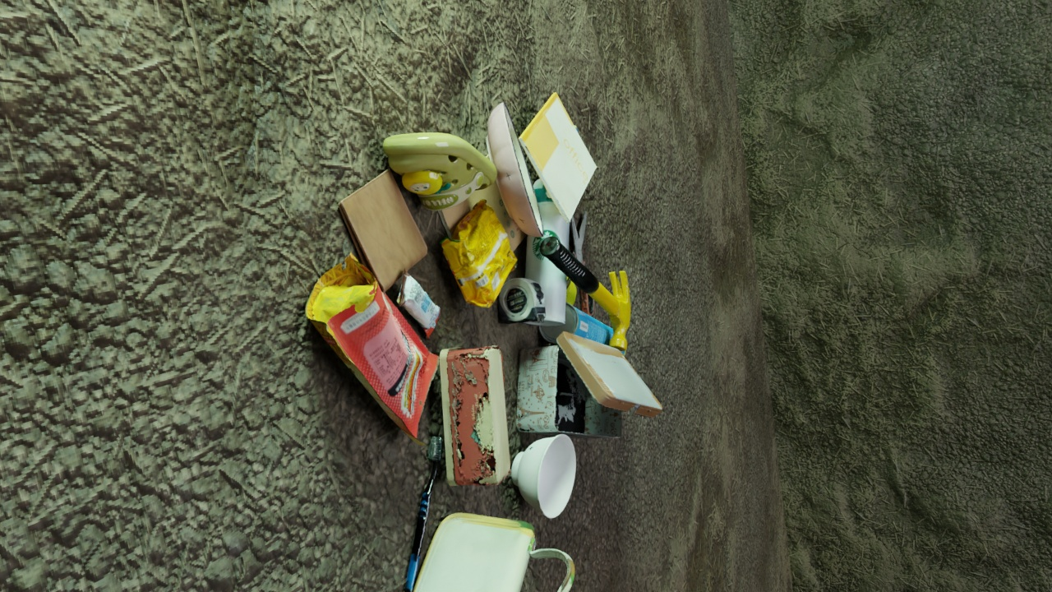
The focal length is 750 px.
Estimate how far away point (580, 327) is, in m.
1.237
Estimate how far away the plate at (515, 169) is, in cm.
105.6
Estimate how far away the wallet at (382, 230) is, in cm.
85.8
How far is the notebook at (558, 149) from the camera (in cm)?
116.4
